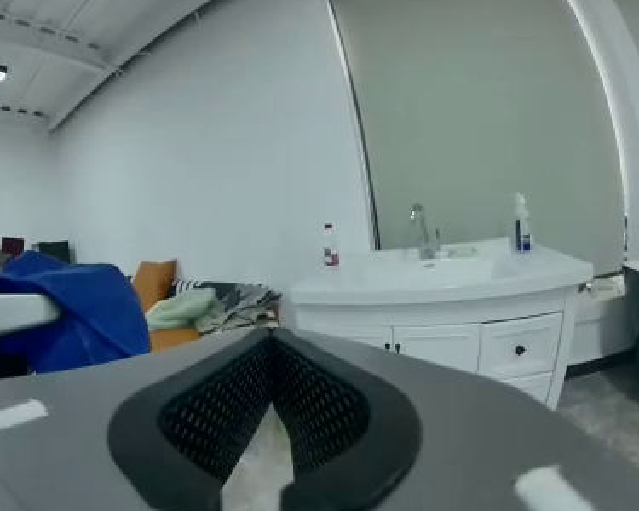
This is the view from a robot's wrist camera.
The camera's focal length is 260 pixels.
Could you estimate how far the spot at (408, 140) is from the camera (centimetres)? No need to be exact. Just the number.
131

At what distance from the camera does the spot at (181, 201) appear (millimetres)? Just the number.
1644

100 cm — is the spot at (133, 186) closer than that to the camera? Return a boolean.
False

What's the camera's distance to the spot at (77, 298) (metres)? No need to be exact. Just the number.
0.16

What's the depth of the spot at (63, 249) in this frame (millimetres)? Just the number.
2242

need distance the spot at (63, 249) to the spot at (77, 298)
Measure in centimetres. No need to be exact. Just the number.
355

